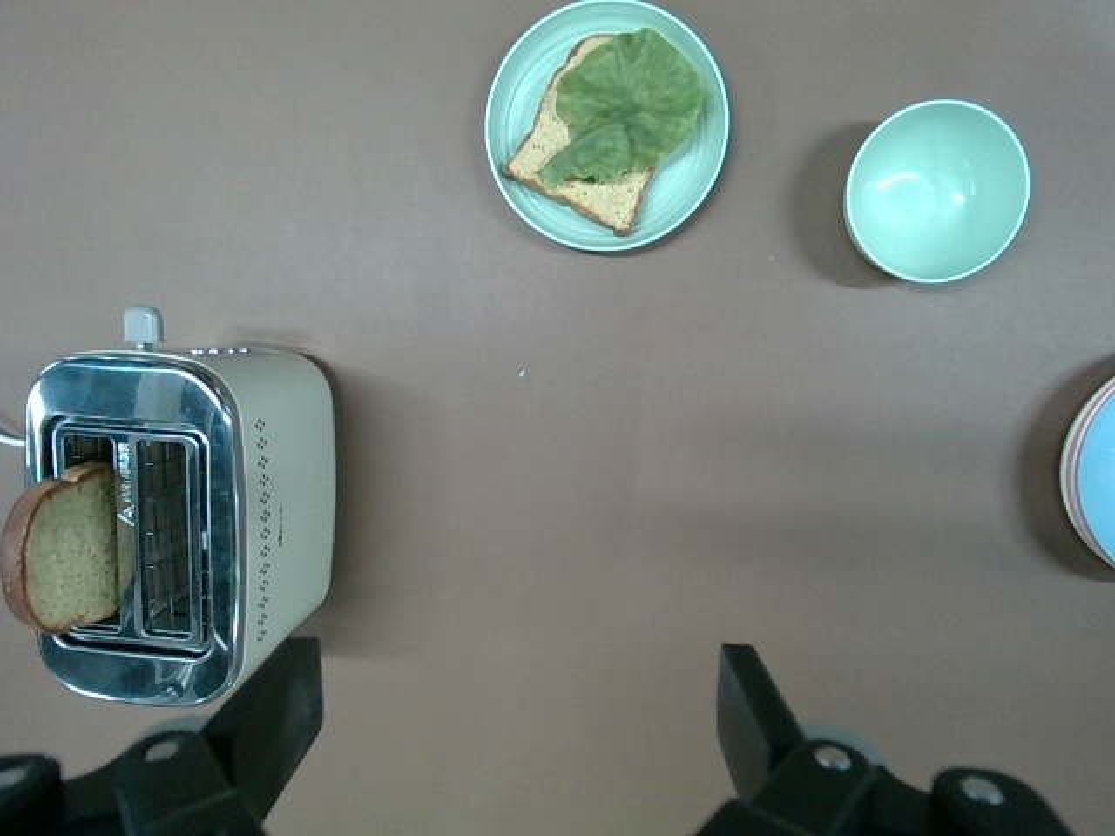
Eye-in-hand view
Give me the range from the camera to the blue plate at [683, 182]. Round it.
That's 0.56 metres.
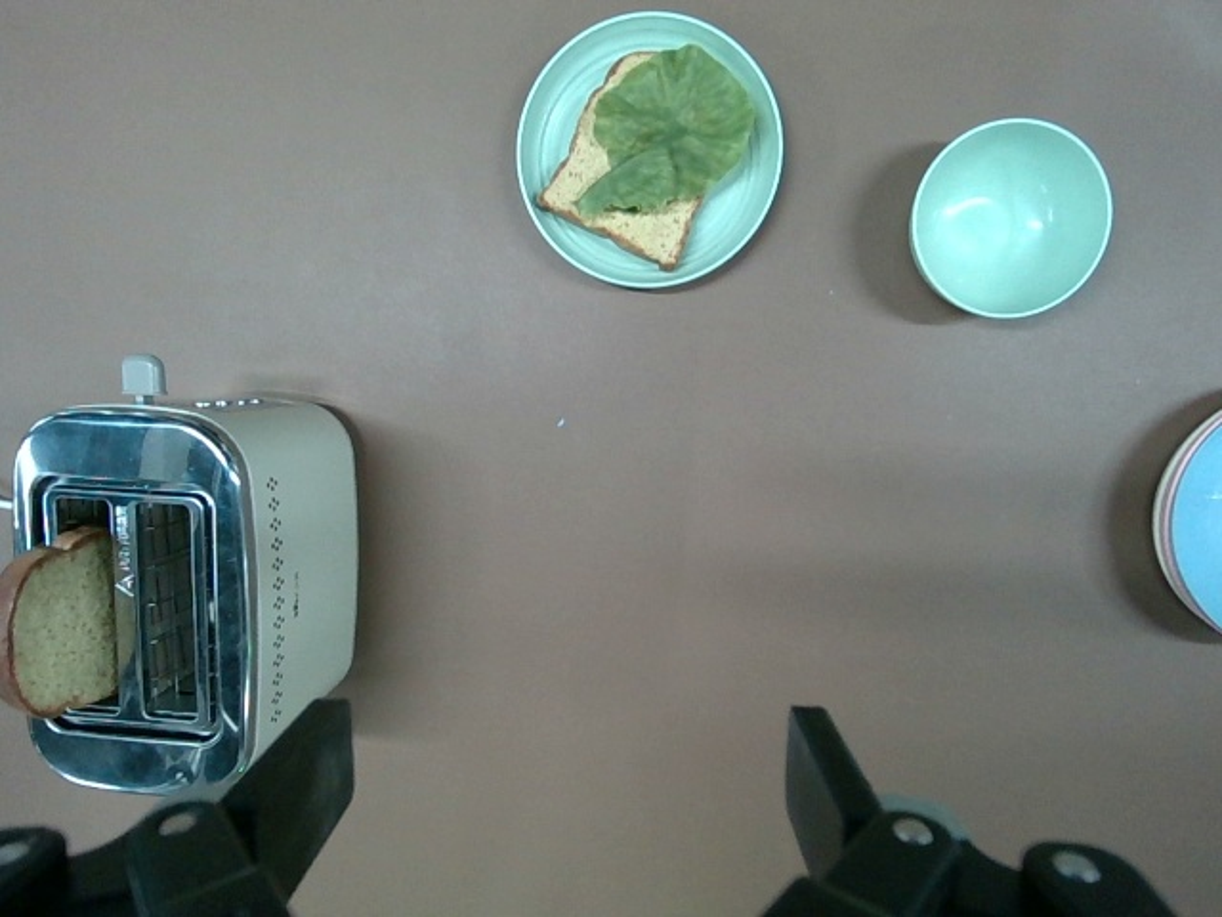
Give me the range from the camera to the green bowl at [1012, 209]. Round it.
That's 0.54 metres.
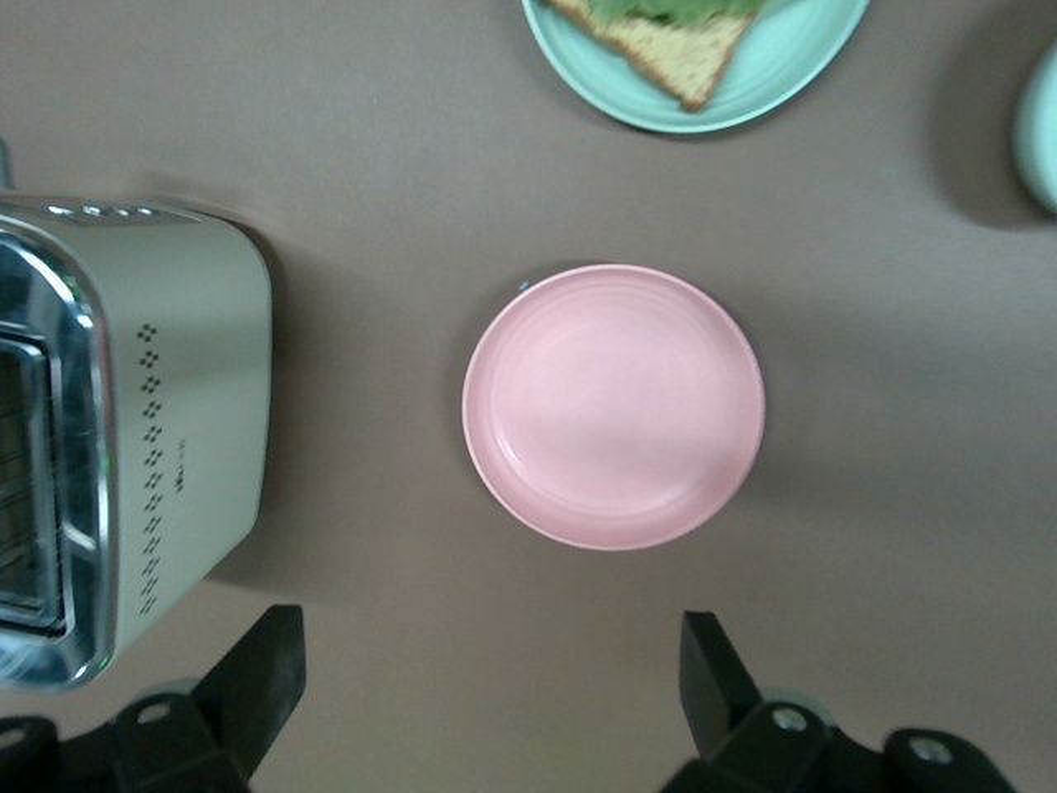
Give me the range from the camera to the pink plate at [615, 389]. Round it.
That's 0.44 metres.
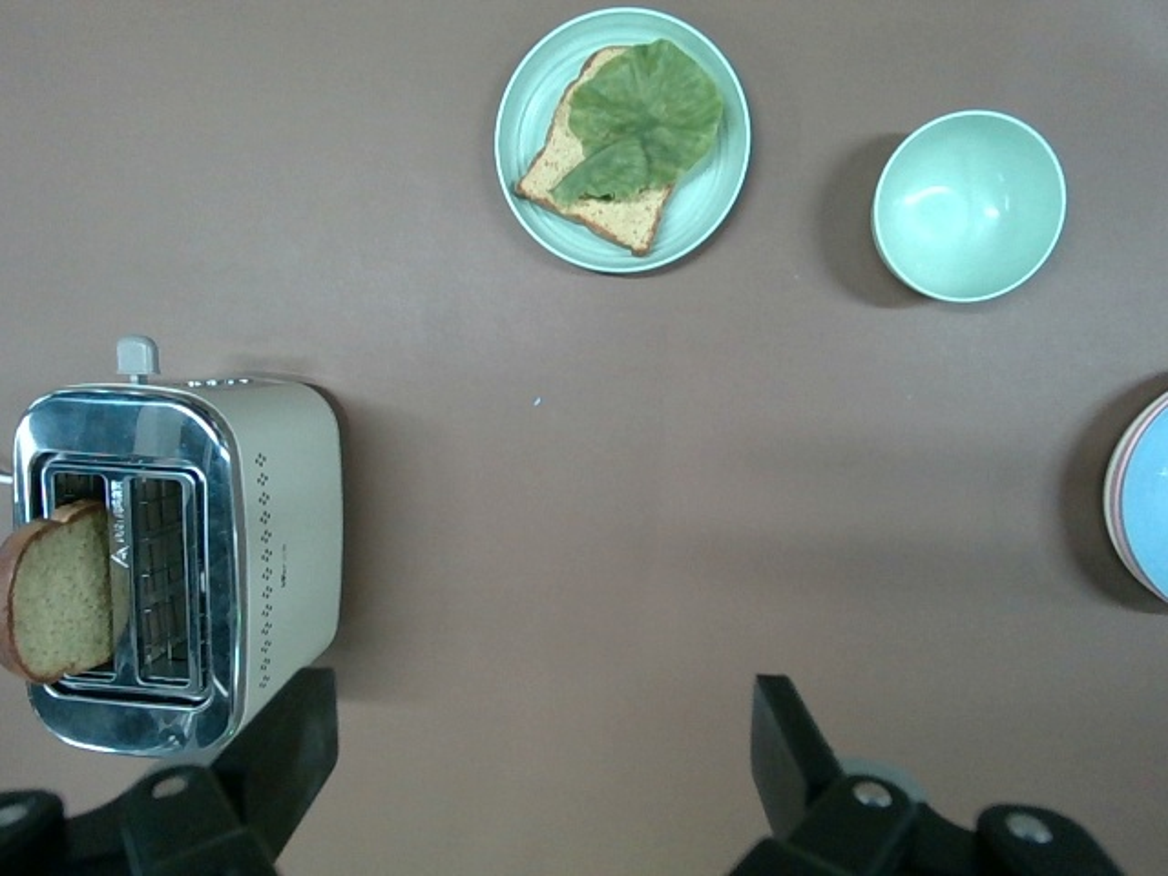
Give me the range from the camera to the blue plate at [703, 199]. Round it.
That's 0.56 metres.
